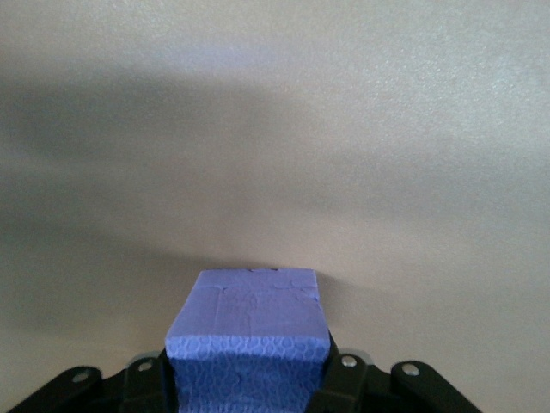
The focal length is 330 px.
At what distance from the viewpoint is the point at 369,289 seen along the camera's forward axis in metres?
0.171

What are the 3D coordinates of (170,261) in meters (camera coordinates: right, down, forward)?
(-0.055, 0.028, 0.170)

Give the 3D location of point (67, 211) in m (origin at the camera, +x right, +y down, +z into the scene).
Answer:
(-0.104, 0.002, 0.164)

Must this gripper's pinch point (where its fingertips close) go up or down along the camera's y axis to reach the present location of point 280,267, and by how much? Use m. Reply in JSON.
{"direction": "up", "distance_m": 0.030}

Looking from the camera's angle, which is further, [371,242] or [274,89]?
[371,242]

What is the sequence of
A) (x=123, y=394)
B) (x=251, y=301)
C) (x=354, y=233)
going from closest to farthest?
(x=123, y=394) → (x=251, y=301) → (x=354, y=233)

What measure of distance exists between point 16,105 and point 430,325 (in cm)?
22.9

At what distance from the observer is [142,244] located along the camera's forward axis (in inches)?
6.61

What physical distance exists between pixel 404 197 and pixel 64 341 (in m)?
0.201

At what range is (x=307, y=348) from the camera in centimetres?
11.1

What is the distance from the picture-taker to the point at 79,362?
0.635 ft

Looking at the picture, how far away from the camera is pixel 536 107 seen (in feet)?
0.462

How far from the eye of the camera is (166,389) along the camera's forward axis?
102 mm

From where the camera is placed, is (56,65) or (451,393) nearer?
(451,393)

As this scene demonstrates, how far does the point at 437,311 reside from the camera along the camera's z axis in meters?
0.173

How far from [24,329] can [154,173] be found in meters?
0.125

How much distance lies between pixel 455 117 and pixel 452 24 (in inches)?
1.45

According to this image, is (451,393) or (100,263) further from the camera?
(100,263)

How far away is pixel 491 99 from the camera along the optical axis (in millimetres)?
140

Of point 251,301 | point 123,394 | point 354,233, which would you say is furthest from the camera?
point 354,233

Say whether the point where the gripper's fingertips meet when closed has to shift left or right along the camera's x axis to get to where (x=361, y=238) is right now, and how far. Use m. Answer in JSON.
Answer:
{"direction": "right", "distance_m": 0.052}

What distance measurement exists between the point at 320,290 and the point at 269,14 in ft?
0.424

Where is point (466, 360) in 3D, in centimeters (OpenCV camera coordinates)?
(10.5, 8.5, 18.2)

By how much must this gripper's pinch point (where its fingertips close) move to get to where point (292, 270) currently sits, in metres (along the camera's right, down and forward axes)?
(0.019, -0.028, 0.003)

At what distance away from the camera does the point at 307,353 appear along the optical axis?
0.111 meters

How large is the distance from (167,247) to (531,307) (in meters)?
0.190

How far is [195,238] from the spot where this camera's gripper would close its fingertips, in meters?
0.053
